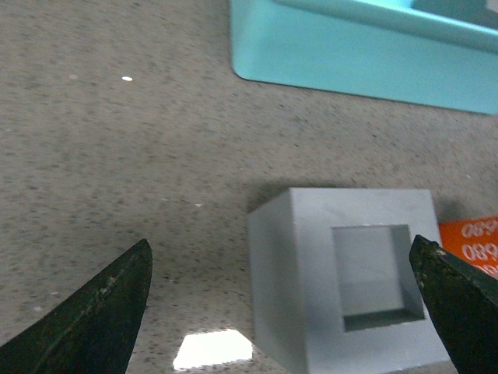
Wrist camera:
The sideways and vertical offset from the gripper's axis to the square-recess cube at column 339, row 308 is 0.03 meters right and 0.05 meters down.
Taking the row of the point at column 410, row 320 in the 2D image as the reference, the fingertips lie above it.
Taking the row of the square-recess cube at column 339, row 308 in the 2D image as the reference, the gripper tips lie above it.
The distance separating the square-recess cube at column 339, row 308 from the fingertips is 0.06 meters.
